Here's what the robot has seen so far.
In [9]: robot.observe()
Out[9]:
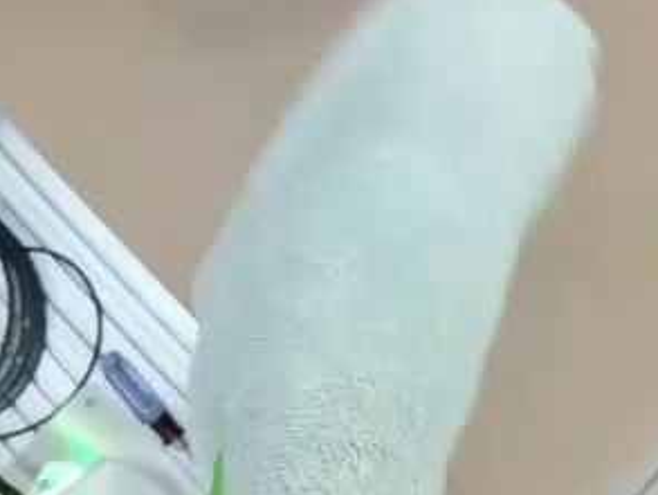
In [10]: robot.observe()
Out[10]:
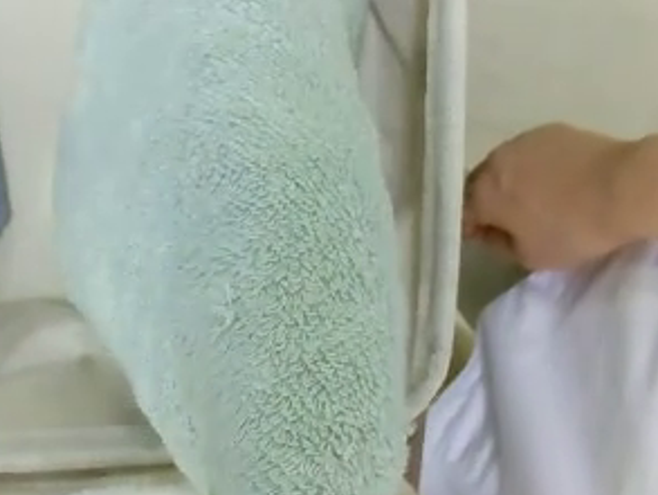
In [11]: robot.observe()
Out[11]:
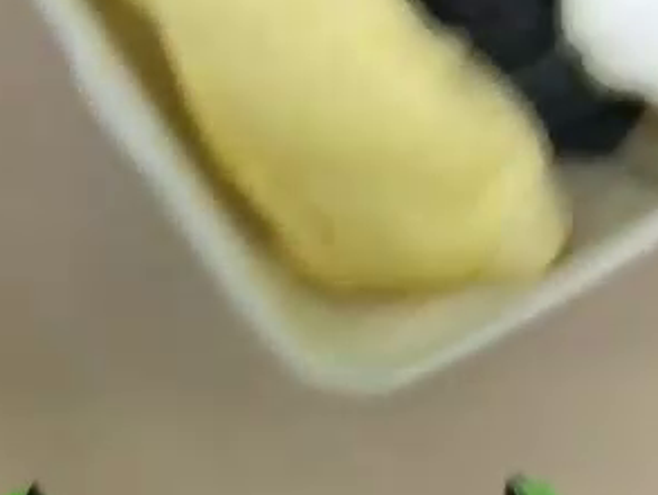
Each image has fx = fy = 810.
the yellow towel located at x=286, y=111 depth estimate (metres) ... 0.244
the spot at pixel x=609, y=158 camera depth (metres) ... 0.288
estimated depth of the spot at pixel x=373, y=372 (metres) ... 0.219
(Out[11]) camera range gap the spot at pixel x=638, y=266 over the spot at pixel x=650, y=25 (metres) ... 0.156
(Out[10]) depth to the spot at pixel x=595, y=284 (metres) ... 0.383
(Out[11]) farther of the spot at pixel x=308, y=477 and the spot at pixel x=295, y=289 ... spot at pixel x=308, y=477
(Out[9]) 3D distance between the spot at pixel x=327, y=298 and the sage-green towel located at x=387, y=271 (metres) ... 0.012
